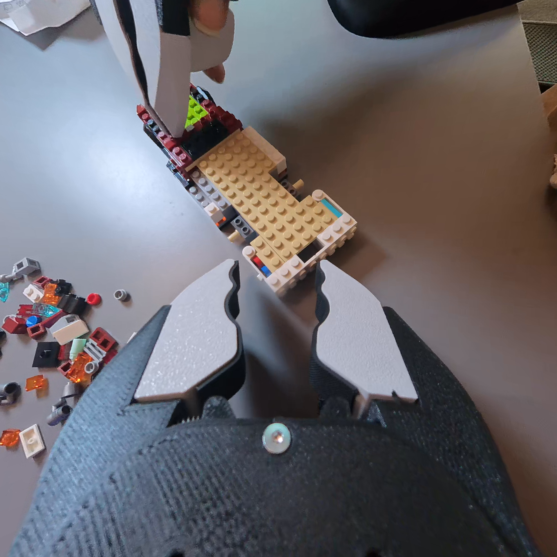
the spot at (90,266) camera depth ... 17 cm
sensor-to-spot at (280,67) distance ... 21 cm
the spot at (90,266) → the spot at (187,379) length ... 16 cm
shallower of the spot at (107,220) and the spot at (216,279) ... The spot at (216,279)
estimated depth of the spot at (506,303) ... 14 cm
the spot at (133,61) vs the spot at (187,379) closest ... The spot at (187,379)
